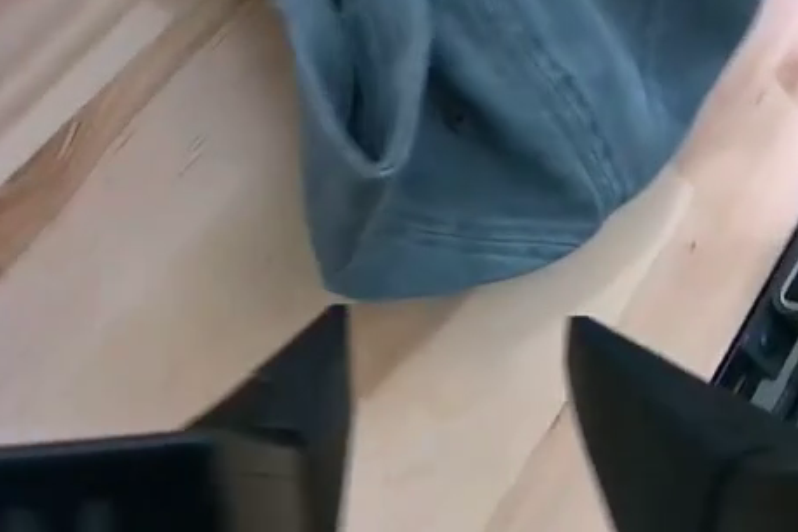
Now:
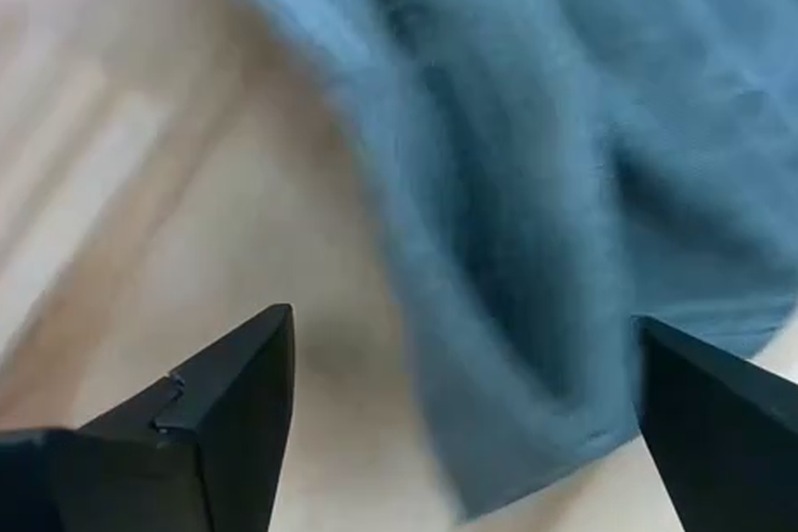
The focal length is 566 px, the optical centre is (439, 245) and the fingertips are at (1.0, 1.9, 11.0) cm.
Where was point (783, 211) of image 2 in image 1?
[582, 161]
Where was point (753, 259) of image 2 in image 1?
[560, 191]
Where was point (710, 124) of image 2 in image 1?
[539, 93]
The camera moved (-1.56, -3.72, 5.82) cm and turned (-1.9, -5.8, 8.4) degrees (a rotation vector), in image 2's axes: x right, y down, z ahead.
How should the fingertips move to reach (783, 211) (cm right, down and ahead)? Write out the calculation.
Same point in image 1: (582, 161)
Lens distortion: small
Corrected for the turn = (582, 161) rotated by (1.9, 5.8, -8.4) degrees = (630, 114)
Shift in x = 630 - 783 = -153 px
Pixels from centre = 630 - 439 = 191 px
Depth = (focal length × move right - pixels from centre × move ahead) / shift = (566 × (-1.56) - 191 × 5.82) / (-153) = (-882.96 - 1111.62) / (-153) = -1994.58 / (-153) = 13.0 cm
Right of the camera = (x - centre x) × depth / focal length = (783 - 439) × 13.0 / 566 = 7.9 cm
Down from the camera = (y - centre y) × depth / focal length = (211 - 245) × 13.0 / 566 = -0.8 cm
Offset = (right, down, depth) - fingertips = (7.9, -0.8, 13.0) - (1.0, 1.9, 11.0) = (6.9, -2.7, 2.0) cm
Would the fingertips close on that exact spot? no
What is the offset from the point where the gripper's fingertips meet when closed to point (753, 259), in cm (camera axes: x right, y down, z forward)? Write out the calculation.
Same point in image 1: (560, 191)
Lens distortion: small
Corrected for the turn = (560, 191) rotated by (1.9, 5.8, -8.4) degrees = (611, 148)
Shift in x = 611 - 753 = -142 px
Pixels from centre = 611 - 439 = 172 px
Depth = (focal length × move right - pixels from centre × move ahead) / shift = (566 × (-1.56) - 172 × 5.82) / (-142) = (-882.96 - 1001.04) / (-142) = -1884 / (-142) = 13.3 cm
Right of the camera = (x - centre x) × depth / focal length = (753 - 439) × 13.3 / 566 = 7.4 cm
Down from the camera = (y - centre y) × depth / focal length = (259 - 245) × 13.3 / 566 = 0.3 cm
Offset = (right, down, depth) - fingertips = (7.4, 0.3, 13.3) - (1.0, 1.9, 11.0) = (6.4, -1.6, 2.3) cm
Would the fingertips close on that exact spot? no
